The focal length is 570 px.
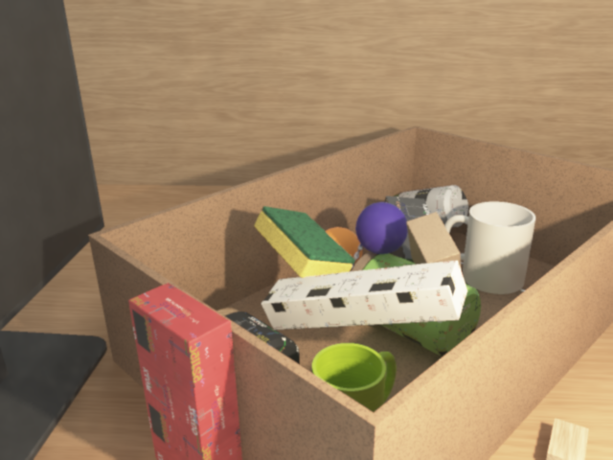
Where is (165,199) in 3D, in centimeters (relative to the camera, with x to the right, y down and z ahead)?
(-28.5, -6.1, 115.6)

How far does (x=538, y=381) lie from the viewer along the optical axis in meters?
0.595

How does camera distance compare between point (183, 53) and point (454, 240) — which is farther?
point (183, 53)

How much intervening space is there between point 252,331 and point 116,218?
57.8 cm

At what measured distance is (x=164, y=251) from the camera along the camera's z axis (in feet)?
2.269

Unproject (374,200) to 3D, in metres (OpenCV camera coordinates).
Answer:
(0.114, -0.049, 0.967)

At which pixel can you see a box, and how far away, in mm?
[187,376], 447 mm

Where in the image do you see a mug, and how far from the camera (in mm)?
(496, 246), 781 mm

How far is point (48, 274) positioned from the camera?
0.720 m

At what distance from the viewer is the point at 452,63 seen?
1081mm

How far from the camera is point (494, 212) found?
0.848 metres

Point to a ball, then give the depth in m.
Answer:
(381,228), 0.702 m

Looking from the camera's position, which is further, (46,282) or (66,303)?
(66,303)

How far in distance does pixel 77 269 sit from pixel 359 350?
0.540 metres

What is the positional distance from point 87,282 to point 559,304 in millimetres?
654

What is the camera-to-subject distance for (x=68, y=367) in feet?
2.201

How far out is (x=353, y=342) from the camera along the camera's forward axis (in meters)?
0.718

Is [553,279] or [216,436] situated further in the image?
[553,279]

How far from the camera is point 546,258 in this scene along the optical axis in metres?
0.892

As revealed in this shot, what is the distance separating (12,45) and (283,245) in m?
0.370
